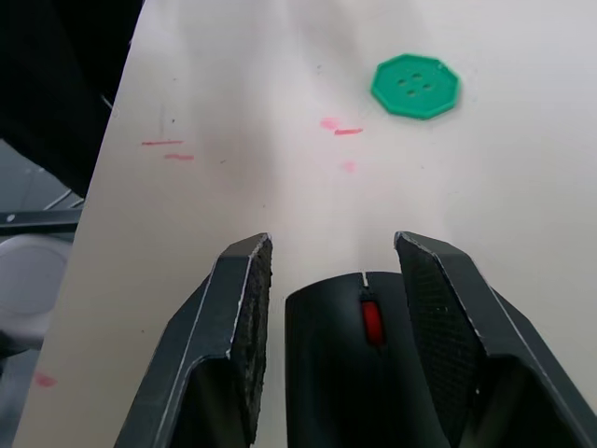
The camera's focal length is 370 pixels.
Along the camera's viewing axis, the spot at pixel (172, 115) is 8 inches out.
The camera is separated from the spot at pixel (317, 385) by 4 inches.
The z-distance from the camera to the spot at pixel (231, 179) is 7 inches.
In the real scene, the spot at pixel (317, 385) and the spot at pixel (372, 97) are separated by 6 inches, point to point.
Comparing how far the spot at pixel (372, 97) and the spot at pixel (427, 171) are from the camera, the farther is the spot at pixel (372, 97).
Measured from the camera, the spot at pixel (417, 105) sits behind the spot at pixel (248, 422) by 5 inches.
